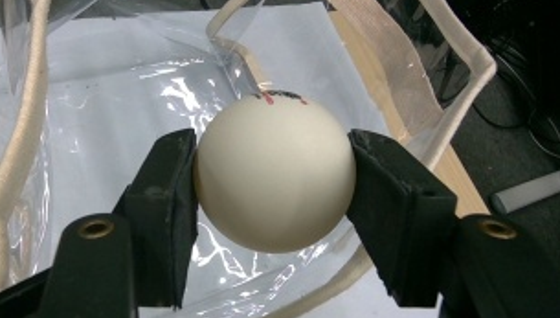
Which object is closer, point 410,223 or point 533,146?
point 410,223

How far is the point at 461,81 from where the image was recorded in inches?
8.15

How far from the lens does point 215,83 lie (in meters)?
0.37

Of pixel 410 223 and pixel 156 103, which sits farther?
pixel 156 103

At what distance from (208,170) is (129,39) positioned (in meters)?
0.31

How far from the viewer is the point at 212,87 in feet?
1.21

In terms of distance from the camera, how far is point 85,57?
32.6 centimetres

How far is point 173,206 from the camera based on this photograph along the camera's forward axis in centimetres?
7.0

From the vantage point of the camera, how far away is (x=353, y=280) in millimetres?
113

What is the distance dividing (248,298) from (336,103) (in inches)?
8.41

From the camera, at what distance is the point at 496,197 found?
1336mm

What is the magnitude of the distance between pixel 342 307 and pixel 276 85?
209 mm

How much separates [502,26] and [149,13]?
67.12 inches

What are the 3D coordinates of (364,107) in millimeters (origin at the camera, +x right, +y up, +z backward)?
(88, 55, -432)

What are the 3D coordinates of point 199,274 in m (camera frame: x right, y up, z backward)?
(-0.061, -0.087, -0.299)

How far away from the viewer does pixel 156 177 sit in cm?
7.4

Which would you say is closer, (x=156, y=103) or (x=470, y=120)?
(x=156, y=103)

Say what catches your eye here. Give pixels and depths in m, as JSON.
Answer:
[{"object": "cream ball", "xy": [274, 171], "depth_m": 0.072}]
